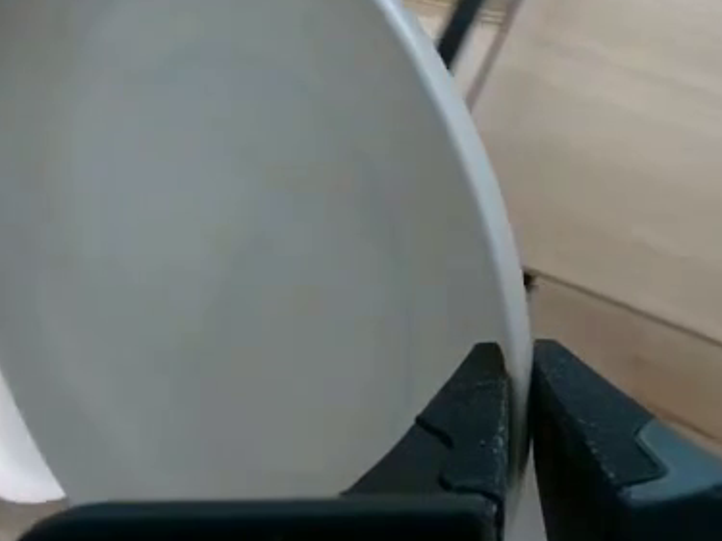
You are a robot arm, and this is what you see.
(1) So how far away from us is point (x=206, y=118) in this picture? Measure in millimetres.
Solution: 163
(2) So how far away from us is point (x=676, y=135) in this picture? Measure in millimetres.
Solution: 209
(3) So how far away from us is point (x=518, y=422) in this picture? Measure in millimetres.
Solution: 89
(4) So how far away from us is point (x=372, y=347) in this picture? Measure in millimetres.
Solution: 146
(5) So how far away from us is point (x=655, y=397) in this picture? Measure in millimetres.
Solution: 202
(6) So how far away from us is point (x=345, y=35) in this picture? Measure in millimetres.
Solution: 122
